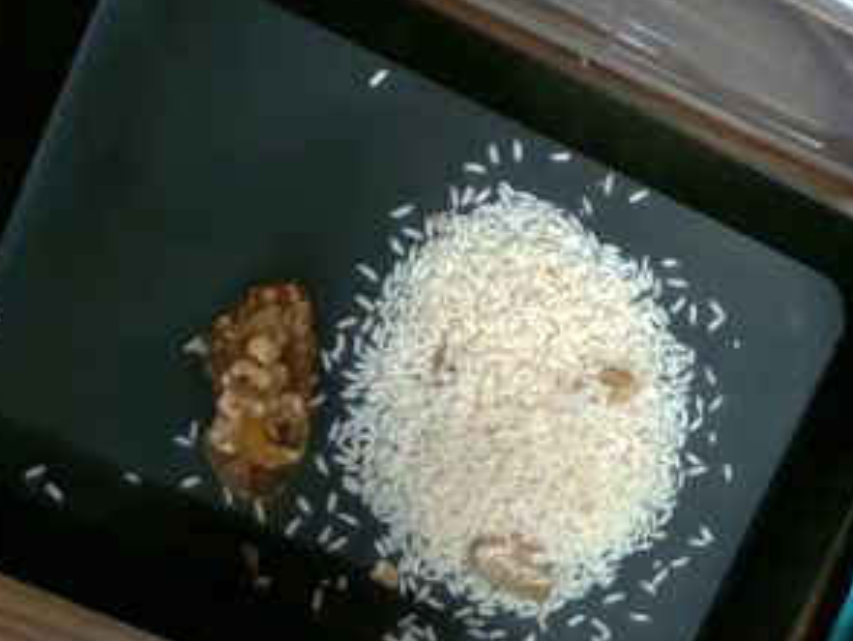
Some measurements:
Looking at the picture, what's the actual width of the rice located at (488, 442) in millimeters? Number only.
112
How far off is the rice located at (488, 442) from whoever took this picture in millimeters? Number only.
294
